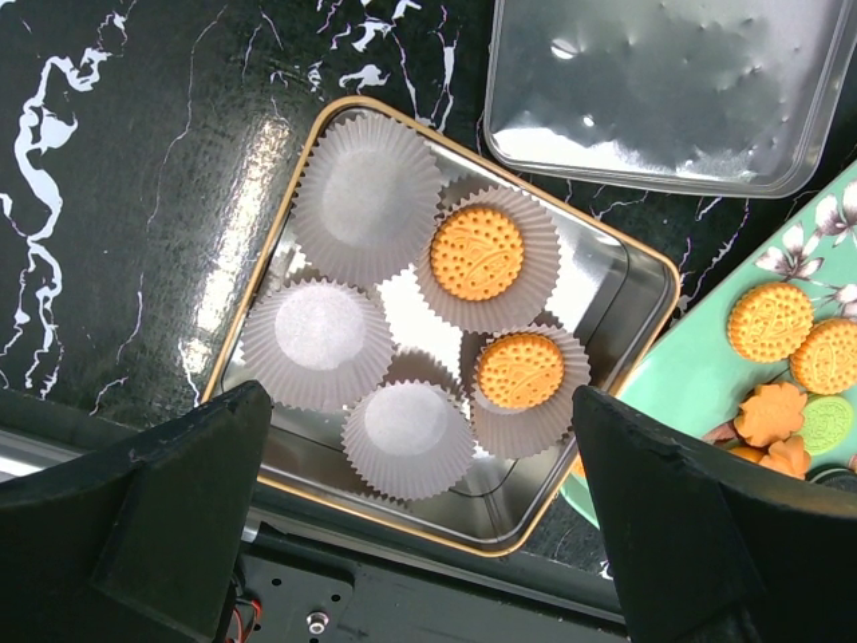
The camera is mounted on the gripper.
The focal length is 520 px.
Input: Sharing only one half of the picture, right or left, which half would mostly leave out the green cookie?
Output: left
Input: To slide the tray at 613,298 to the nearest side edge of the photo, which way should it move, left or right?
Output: right
